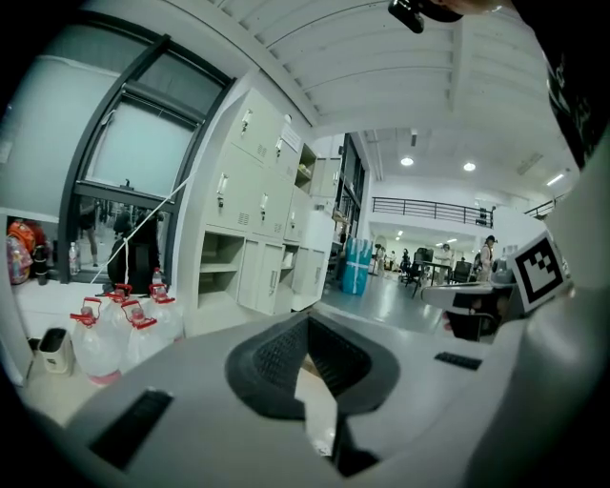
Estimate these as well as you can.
For this image, is the surface at column 252, row 115 less than 0.5 m away from the camera? Yes or no? Answer: no
Is the surface at column 365, row 266 nearer the camera than the surface at column 369, row 157, or is it the reverse? Answer in a sentence. Answer: The surface at column 365, row 266 is the nearer one.
What's the range from the camera to the surface at column 333, row 194 (m)? Answer in a sentence. Answer: That's 1.27 m.
